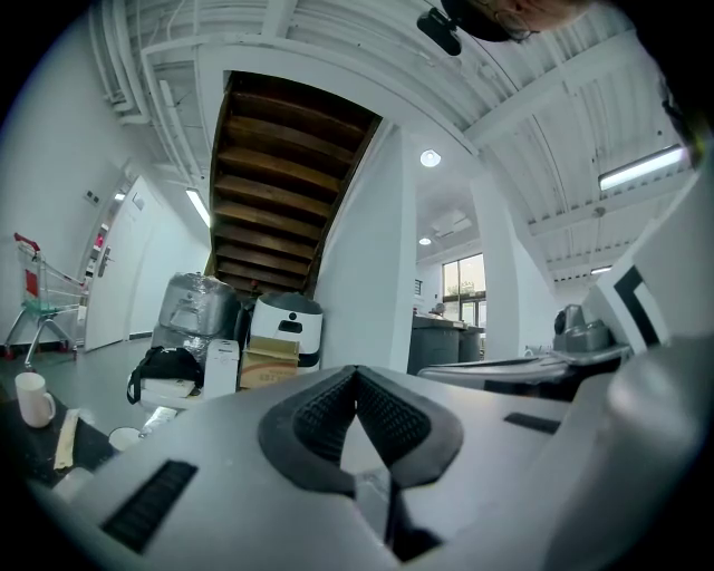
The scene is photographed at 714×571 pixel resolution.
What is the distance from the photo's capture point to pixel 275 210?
1547 millimetres

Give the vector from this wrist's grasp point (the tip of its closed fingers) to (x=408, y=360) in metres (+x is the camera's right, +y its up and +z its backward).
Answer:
(0.266, -0.346, -0.707)

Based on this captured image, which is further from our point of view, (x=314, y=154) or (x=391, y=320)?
(x=314, y=154)

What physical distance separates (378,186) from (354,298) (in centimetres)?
82.0

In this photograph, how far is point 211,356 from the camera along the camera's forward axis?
2.087 ft

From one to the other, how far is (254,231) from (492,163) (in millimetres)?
2595

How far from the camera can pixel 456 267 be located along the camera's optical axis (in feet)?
22.352

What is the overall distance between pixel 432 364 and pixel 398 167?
1191 millimetres

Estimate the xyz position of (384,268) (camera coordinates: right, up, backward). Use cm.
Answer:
(13.6, 8.2, -81.6)

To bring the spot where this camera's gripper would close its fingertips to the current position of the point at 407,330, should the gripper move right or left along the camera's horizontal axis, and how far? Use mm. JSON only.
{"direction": "right", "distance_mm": 205}

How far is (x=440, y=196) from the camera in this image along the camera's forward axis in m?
4.641

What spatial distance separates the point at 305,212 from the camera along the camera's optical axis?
63.52 inches

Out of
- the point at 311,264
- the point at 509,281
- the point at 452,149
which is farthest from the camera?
the point at 311,264

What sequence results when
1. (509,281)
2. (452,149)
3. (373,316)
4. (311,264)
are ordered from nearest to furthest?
(373,316) < (509,281) < (452,149) < (311,264)

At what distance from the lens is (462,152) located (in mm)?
1040

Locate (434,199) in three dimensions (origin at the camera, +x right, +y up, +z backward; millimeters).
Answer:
(2512, 2777, -4802)

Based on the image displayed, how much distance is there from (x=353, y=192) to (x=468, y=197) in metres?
4.748

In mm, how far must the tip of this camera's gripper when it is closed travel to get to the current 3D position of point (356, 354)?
825

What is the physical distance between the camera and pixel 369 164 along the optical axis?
1.424 meters

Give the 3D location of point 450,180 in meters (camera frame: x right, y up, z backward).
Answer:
(2.669, 3.001, -3.986)

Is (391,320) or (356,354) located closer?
(391,320)

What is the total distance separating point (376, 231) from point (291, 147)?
3.514 ft

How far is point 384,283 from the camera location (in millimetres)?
785

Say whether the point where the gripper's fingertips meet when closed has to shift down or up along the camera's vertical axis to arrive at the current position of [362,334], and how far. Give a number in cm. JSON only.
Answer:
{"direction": "down", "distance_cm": 20.7}

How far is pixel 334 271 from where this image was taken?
164.4 centimetres

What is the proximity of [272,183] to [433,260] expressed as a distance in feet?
23.390

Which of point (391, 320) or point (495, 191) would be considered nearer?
point (391, 320)
